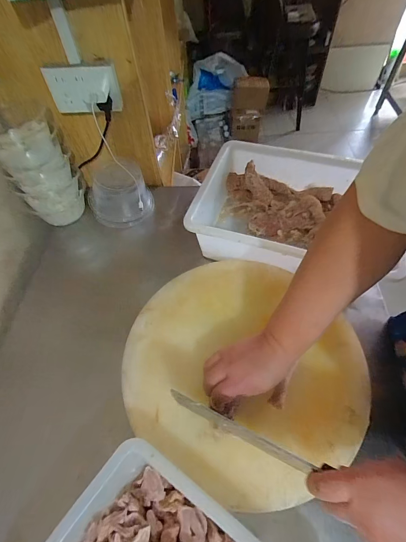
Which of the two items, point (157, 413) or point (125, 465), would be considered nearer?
point (125, 465)

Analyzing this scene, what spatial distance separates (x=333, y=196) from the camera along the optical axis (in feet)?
2.319

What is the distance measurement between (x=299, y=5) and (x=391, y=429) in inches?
87.79

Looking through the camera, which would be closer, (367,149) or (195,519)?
(195,519)

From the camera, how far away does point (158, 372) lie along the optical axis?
0.480 meters

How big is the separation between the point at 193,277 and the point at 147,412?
10.40 inches

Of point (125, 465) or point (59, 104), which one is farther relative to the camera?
point (59, 104)

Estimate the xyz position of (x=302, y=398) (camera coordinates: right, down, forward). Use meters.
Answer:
(0.159, 0.206, 0.455)

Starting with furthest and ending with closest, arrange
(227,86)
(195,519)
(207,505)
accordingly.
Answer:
(227,86) → (195,519) → (207,505)

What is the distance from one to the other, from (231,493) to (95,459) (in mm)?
269

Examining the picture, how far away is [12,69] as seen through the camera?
1.931 ft

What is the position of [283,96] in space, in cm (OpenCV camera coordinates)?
(58.6, -127.6, 210.3)

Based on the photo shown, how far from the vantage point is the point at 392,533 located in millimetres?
248

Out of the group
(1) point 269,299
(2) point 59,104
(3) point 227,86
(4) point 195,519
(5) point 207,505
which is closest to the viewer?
(5) point 207,505

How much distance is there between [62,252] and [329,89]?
2.431 m

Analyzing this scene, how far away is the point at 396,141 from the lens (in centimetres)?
26.9

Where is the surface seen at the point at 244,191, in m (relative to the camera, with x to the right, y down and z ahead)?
(0.110, -0.211, 0.760)

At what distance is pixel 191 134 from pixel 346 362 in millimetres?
1661

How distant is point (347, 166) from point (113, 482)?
77.1cm

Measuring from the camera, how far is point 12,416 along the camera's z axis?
56.5cm

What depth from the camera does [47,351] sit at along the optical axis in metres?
0.704

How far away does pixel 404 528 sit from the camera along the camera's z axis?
246 millimetres

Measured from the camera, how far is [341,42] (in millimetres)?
2035
